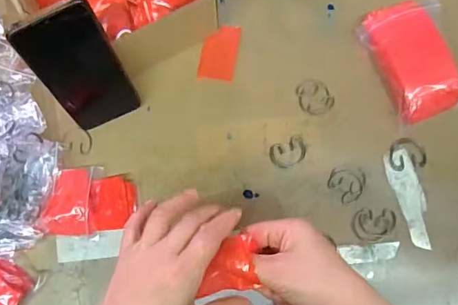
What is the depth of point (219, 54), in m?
0.52
